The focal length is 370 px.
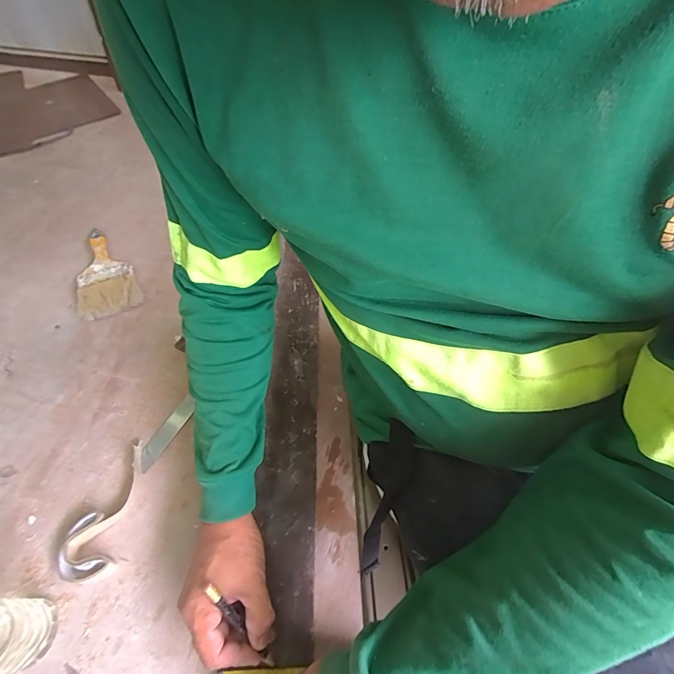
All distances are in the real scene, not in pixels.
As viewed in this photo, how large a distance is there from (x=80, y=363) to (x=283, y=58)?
1.967 ft

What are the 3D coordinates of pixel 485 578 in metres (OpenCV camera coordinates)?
(0.098, 0.160, 0.245)

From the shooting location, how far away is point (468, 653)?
0.225 meters

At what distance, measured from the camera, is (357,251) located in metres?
0.225

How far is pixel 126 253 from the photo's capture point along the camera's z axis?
29.28 inches

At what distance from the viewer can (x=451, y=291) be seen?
224 millimetres

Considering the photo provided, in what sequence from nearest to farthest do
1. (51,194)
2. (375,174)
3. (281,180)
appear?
(375,174) → (281,180) → (51,194)

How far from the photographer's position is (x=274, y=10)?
16.5 cm

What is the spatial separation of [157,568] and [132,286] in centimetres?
46.5

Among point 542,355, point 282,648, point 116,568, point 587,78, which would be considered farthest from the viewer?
point 116,568

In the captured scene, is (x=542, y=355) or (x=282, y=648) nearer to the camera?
(x=542, y=355)

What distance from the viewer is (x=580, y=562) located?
208 mm

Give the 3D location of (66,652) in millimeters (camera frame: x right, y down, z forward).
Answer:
(-281, 328, 386)

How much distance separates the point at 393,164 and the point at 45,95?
4.803 ft

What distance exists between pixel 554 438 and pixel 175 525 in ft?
1.428

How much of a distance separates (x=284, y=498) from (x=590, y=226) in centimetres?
43.9

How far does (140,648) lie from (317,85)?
0.532 m

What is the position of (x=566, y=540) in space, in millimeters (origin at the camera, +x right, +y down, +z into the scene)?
(136, 121, 220)

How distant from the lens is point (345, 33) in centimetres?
16.2

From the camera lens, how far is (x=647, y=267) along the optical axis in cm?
18.6

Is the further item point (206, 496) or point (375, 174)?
point (206, 496)

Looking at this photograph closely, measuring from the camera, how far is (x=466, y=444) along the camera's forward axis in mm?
303
